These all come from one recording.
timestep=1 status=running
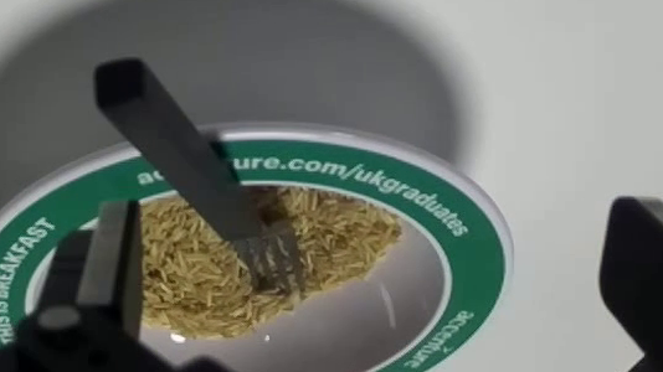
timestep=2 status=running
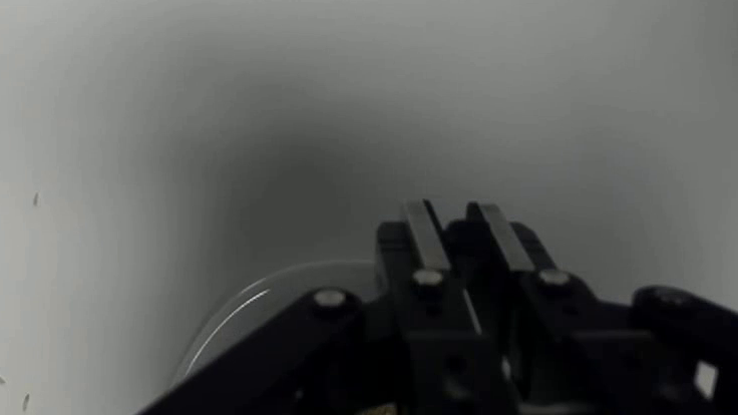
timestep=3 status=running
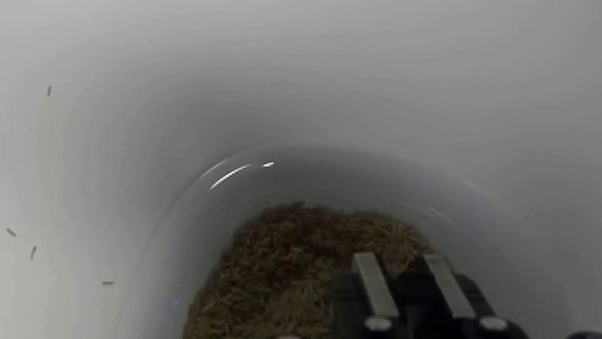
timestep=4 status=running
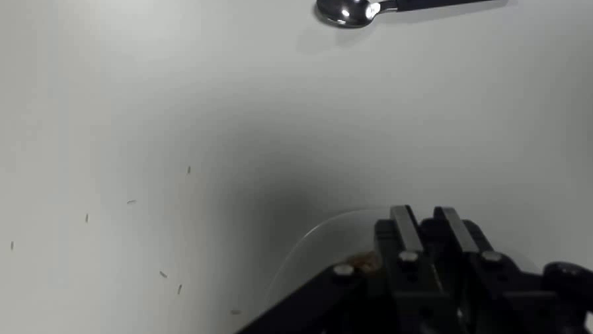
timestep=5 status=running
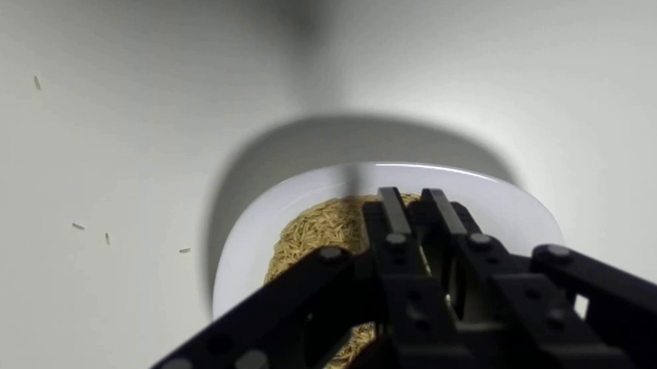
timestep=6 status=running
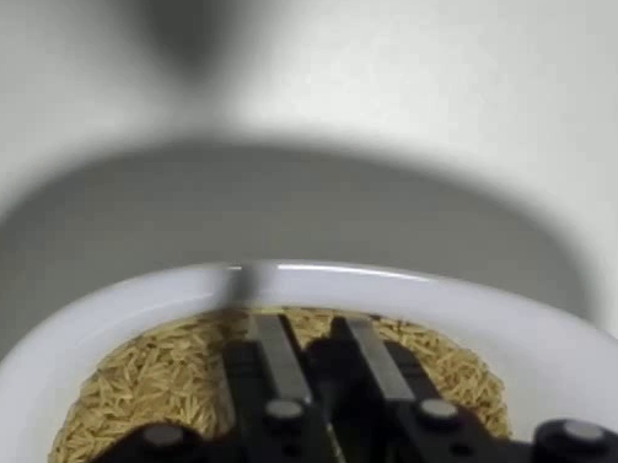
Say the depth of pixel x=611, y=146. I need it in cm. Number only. 24.7
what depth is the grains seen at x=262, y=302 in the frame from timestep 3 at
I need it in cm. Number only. 32.0
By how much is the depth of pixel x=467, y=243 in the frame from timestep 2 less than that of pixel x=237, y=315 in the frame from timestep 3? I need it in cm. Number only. 16.3
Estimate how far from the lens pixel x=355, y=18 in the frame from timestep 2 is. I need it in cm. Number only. 38.1
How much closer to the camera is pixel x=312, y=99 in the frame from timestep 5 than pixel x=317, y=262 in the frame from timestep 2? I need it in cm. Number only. 8.1
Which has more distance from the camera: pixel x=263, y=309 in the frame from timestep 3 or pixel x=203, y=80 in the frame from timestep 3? pixel x=203, y=80 in the frame from timestep 3
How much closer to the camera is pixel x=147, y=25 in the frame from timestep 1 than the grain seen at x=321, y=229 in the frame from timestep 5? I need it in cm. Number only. 4.7
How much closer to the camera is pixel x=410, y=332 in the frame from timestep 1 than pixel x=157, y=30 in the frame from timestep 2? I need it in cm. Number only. 8.6
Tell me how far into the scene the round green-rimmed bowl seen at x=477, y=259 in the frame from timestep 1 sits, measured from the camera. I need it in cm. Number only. 25.9
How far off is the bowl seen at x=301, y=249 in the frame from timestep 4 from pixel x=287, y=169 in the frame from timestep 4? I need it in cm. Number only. 7.2
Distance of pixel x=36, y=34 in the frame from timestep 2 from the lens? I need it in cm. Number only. 38.2
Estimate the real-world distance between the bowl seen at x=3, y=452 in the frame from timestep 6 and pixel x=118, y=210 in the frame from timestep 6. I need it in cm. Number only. 7.9
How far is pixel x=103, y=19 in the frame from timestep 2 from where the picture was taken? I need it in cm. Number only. 38.4
